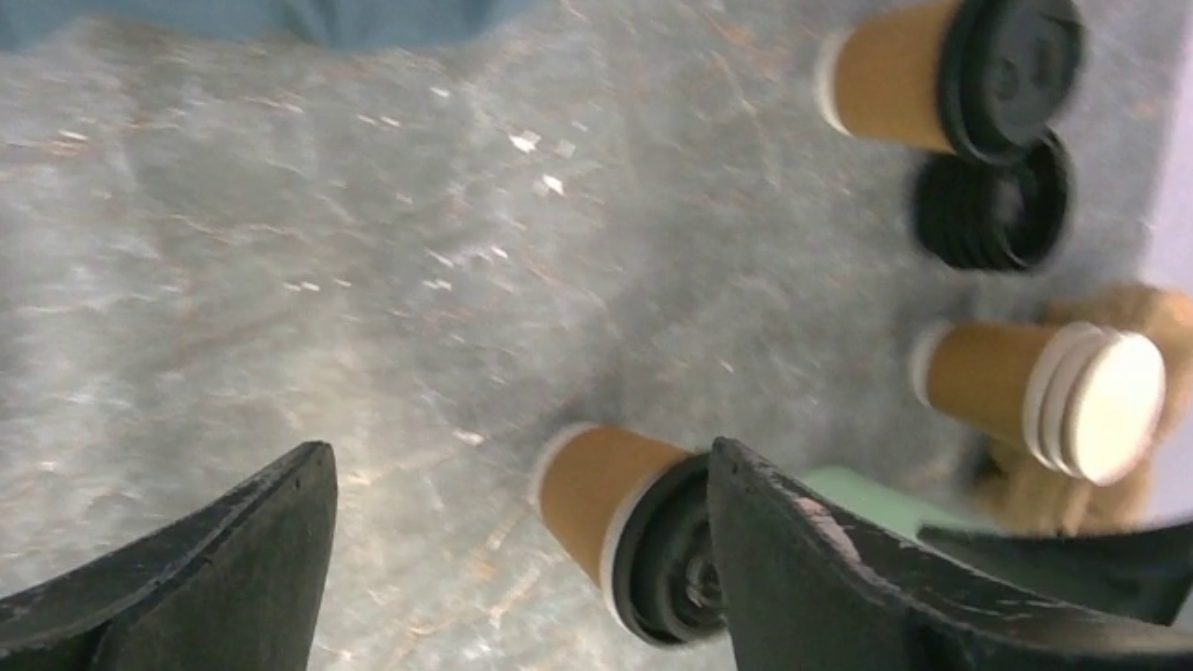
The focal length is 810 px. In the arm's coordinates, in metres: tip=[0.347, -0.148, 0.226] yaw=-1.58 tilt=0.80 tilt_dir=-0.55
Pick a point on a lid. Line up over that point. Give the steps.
Lid: at (1013, 41)
Going straight down, the gripper lands at: (279, 300)
Offset right in the image ≈ 0.316 m
Offset up in the image ≈ 0.108 m
Image right, in the arm's axes = (cos(yaw), sin(yaw)) = (cos(-1.58), sin(-1.58)) = (-0.009, -1.000)
Image up, in the arm's axes = (-sin(yaw), cos(yaw)) = (1.000, -0.009)
Move = offset right · image right + offset up · image up = 0.316 · (-0.009, -1.000) + 0.108 · (1.000, -0.009) = (0.105, -0.317) m
New position = tip + move = (0.347, -0.148) + (0.105, -0.317) = (0.452, -0.465) m
Distance to move = √(0.105² + (-0.317)²) = 0.334 m
Lined up to begin with (within 0.02 m)? 0.334 ≥ 0.02, so no
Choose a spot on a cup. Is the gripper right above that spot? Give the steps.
Cup: at (947, 79)
Going straight down, the gripper lands at: (279, 300)
Offset right in the image ≈ 0.288 m
Offset up in the image ≈ 0.092 m
Image right, in the arm's axes = (cos(yaw), sin(yaw)) = (cos(-1.58), sin(-1.58)) = (-0.009, -1.000)
Image up, in the arm's axes = (-sin(yaw), cos(yaw)) = (1.000, -0.009)
Move = offset right · image right + offset up · image up = 0.288 · (-0.009, -1.000) + 0.092 · (1.000, -0.009) = (0.089, -0.289) m
New position = tip + move = (0.347, -0.148) + (0.089, -0.289) = (0.436, -0.437) m
Distance to move = √(0.089² + (-0.289)²) = 0.302 m
Lined up (within 0.02 m)? 0.302 ≥ 0.02, so no
